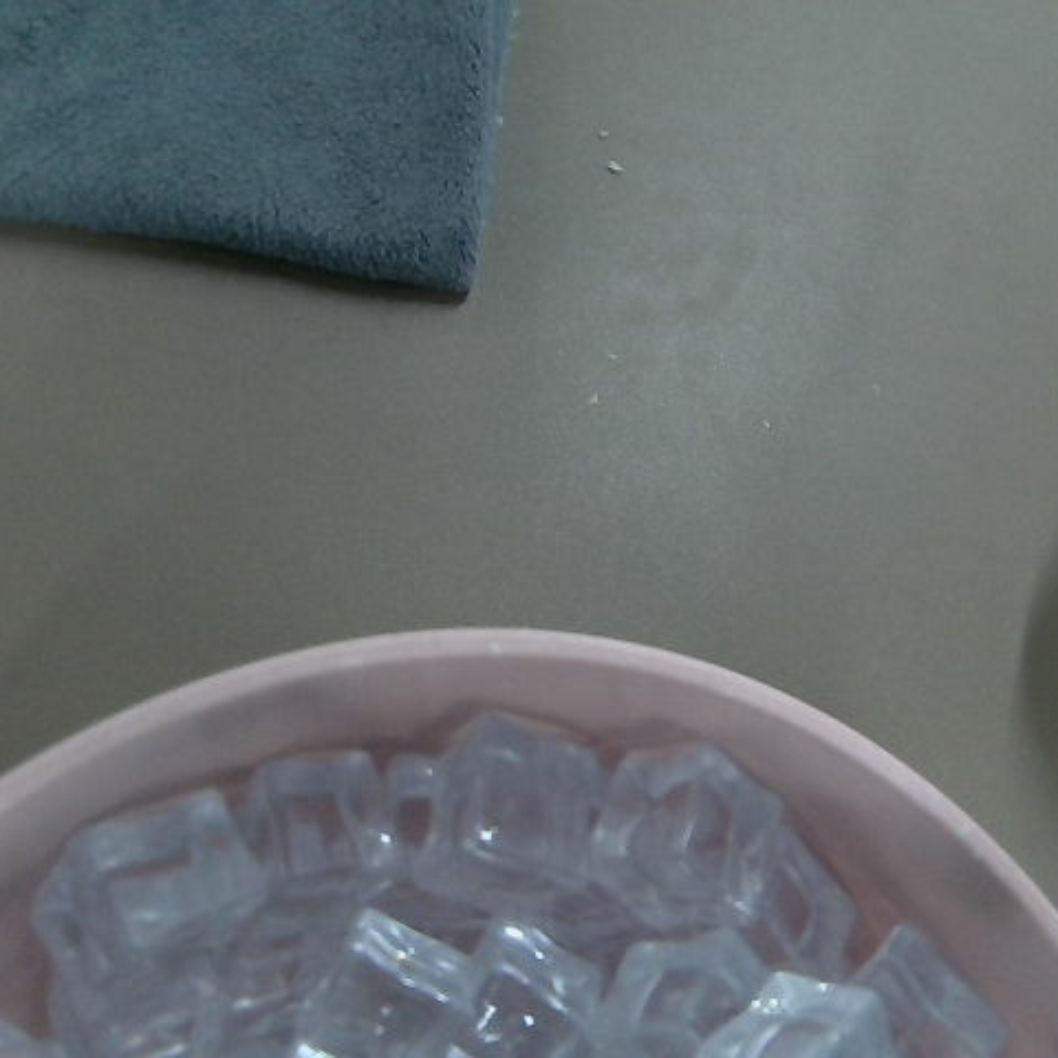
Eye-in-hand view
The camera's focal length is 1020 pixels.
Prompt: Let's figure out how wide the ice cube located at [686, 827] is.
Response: 2.7 cm

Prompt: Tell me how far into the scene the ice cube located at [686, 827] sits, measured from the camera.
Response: 16.3 cm

